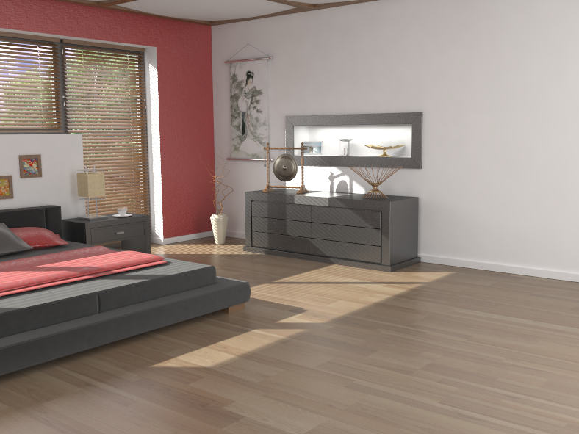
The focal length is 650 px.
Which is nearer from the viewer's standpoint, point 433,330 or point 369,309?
point 433,330

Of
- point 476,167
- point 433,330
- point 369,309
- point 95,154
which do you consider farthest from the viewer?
point 95,154

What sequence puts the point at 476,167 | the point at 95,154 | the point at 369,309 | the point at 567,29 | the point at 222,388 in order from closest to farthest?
the point at 222,388 → the point at 369,309 → the point at 567,29 → the point at 476,167 → the point at 95,154

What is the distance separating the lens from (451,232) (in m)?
5.80

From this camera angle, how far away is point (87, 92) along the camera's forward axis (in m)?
6.47

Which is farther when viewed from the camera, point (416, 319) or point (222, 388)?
point (416, 319)

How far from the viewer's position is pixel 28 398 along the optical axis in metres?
3.00

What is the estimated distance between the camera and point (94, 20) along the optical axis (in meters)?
6.28

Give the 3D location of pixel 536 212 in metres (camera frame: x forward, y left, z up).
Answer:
(5.30, -2.02, 0.04)

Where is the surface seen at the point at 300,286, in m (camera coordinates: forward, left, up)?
(5.12, -0.08, -0.54)

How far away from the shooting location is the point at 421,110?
5.87 meters

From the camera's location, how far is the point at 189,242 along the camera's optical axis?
7222 mm

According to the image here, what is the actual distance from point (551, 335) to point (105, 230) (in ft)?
12.7

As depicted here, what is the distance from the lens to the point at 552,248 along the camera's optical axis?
5244 millimetres

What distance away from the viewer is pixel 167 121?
7.05 m

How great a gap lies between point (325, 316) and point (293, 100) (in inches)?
124

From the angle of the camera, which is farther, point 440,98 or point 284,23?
point 284,23

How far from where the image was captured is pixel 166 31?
6.95m

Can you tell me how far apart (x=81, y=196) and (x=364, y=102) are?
110 inches

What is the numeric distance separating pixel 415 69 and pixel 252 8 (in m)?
1.61

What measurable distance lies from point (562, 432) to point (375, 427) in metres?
0.74

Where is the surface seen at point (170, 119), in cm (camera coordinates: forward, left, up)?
(708, 129, 106)

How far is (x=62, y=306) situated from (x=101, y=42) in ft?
12.2
